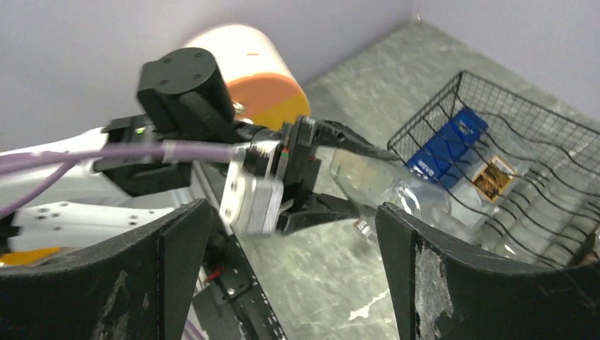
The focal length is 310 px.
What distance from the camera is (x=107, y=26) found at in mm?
507

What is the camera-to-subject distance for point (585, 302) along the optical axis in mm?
42

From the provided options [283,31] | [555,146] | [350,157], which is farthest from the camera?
[283,31]

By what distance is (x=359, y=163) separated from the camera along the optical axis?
31.2 centimetres

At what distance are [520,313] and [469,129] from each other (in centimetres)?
57.4

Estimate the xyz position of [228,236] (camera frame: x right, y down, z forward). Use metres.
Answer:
(-0.152, 0.134, 0.609)

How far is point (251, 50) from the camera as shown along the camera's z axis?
0.532 m

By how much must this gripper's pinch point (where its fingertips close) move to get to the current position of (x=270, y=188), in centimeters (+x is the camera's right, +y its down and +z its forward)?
(-1.8, -0.5, 5.9)

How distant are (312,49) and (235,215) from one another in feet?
2.137

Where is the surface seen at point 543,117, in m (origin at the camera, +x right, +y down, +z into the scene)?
(0.480, -0.102, 0.611)

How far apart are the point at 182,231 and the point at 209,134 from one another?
0.167m

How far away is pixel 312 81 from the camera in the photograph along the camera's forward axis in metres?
0.801

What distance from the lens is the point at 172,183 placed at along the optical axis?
1.018ft

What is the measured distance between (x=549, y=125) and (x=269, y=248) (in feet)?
1.977

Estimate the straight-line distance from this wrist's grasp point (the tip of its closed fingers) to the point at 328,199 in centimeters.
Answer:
17.1

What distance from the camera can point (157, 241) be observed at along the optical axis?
97mm

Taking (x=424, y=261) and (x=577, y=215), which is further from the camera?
(x=577, y=215)

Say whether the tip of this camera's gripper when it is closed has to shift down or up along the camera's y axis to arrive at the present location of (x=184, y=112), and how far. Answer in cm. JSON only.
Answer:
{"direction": "up", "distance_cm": 6.4}

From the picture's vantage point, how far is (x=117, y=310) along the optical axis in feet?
0.252

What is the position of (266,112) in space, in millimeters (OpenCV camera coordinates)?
(-69, -99, 542)

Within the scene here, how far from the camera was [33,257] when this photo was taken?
17.91 inches

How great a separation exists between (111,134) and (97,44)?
0.318 m

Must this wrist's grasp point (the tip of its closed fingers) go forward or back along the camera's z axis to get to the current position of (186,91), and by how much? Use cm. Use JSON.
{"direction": "forward", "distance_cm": 8.3}

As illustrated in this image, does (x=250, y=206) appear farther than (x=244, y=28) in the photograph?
No

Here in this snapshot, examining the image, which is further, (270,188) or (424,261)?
(270,188)

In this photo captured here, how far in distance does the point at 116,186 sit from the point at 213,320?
349 mm

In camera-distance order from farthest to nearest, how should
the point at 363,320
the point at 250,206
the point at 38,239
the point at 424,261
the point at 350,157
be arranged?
the point at 363,320, the point at 38,239, the point at 350,157, the point at 250,206, the point at 424,261
